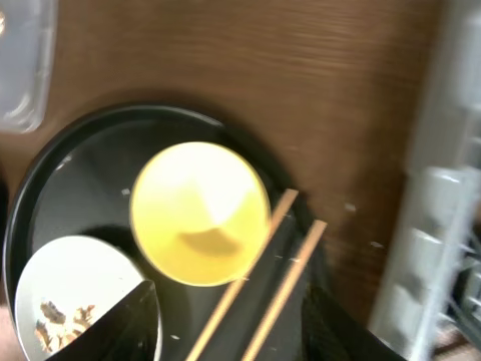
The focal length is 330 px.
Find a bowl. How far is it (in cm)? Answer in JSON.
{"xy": [200, 211], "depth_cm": 31.2}
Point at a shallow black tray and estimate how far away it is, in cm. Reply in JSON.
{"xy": [71, 200], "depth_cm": 37.3}
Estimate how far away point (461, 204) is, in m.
0.170
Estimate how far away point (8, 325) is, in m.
0.412
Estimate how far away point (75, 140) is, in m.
0.362
